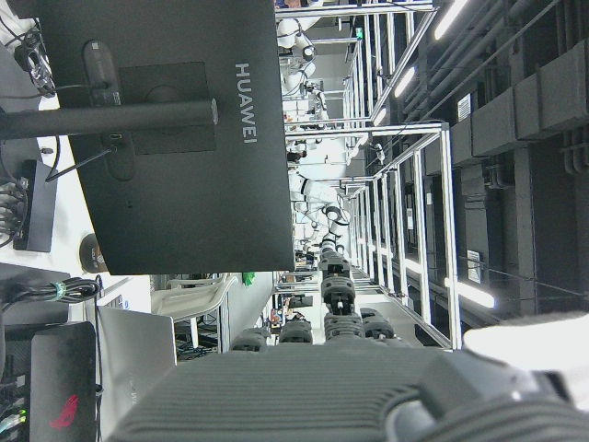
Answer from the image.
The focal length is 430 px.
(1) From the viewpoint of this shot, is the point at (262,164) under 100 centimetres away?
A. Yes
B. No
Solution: A
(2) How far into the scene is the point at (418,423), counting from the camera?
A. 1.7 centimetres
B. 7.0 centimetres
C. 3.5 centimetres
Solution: B
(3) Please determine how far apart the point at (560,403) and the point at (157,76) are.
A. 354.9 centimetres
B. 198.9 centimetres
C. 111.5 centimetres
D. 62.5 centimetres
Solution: D
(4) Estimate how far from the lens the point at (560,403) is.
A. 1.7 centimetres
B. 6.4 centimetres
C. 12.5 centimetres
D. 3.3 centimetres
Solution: B
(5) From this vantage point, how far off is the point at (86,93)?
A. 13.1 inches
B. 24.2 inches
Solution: B
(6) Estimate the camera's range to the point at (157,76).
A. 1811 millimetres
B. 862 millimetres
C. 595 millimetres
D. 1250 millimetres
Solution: C
